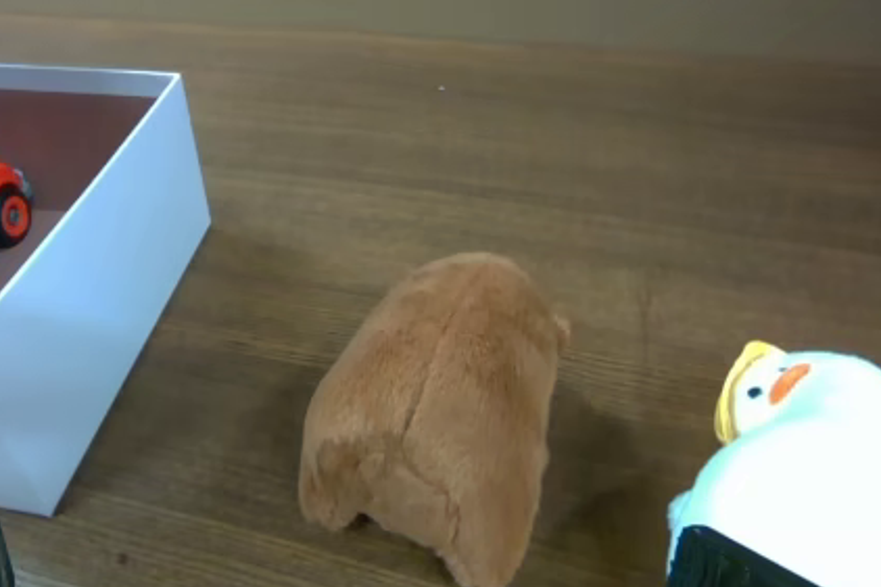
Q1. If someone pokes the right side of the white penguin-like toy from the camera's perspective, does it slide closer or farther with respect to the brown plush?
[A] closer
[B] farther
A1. [A] closer

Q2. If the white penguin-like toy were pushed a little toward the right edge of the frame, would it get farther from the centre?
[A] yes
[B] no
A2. [A] yes

